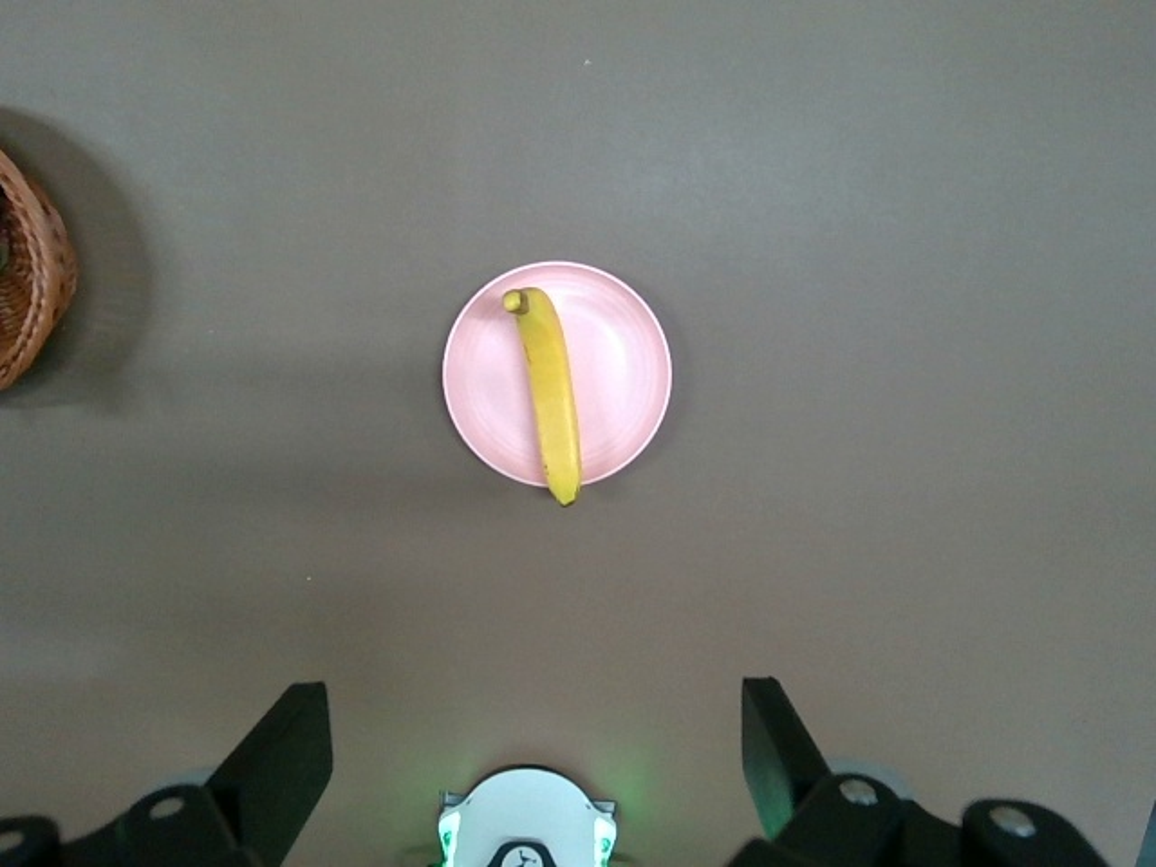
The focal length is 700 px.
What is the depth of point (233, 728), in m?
0.712
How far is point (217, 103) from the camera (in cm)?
56.2
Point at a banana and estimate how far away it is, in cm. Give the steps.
Position in the image: (548, 398)
Opposite edges: (526, 289), (576, 494)
Size in the image = √((576 − 526)² + (494 − 289)²) = 211 px
Actual size ≈ 18.0 cm
Distance = focal length × actual size ÷ size in the image = 700 × 18.0 ÷ 211 = 59.7 cm
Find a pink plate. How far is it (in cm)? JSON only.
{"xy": [622, 371], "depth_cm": 61.3}
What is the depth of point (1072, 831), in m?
0.094
